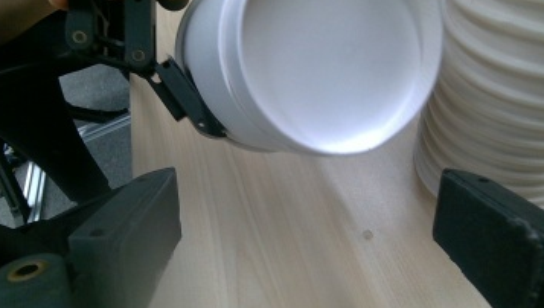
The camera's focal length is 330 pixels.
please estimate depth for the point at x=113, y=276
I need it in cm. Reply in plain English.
The distance from the camera to the point at x=113, y=276 is 6 centimeters.
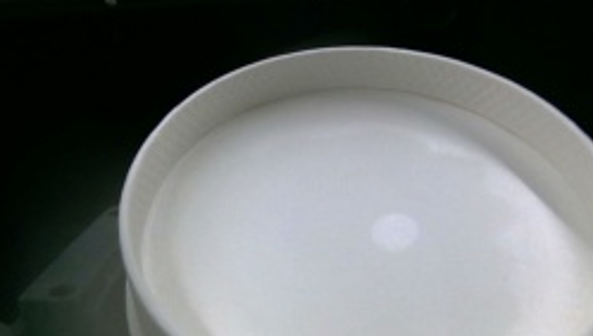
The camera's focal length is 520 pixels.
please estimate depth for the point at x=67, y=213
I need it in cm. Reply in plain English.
The distance from the camera to the point at x=67, y=213 is 129 centimeters.
